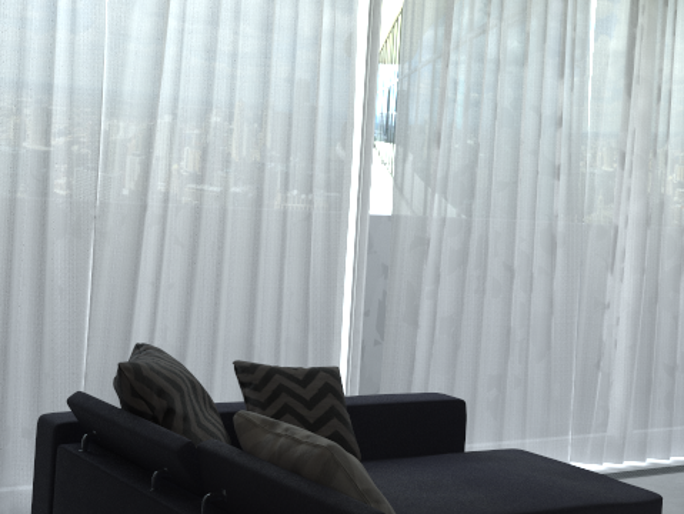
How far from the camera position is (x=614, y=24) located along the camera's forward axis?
603 centimetres

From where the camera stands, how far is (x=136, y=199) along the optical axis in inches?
189

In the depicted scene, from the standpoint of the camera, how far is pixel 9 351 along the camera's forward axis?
181 inches

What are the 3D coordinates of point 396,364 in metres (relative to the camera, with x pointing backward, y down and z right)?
(-5.47, 0.46, 0.24)

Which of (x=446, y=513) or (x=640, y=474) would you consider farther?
(x=640, y=474)

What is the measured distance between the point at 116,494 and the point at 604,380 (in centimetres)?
316

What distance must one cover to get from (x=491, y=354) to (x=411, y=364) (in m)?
0.49

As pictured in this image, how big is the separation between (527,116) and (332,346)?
143cm

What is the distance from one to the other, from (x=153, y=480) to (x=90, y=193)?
1.56 meters

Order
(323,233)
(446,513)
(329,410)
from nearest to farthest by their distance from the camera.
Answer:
(446,513), (329,410), (323,233)

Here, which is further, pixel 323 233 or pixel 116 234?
pixel 323 233

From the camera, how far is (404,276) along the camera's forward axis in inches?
215

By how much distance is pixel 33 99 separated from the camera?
15.1 ft

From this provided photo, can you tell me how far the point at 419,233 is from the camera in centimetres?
544

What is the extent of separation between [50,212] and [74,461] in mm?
1135

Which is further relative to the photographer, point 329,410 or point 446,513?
point 329,410

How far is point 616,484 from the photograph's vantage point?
4.49m

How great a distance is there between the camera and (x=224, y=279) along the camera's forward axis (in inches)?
200

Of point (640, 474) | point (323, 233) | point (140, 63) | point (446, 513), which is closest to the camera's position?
point (446, 513)

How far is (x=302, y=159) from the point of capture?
5.18m

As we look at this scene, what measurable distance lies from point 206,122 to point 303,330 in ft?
3.13

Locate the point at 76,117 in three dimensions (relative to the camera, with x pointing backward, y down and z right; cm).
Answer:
(-468, -51, -97)

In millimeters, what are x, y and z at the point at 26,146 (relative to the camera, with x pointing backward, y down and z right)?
(-4616, -402, -1134)
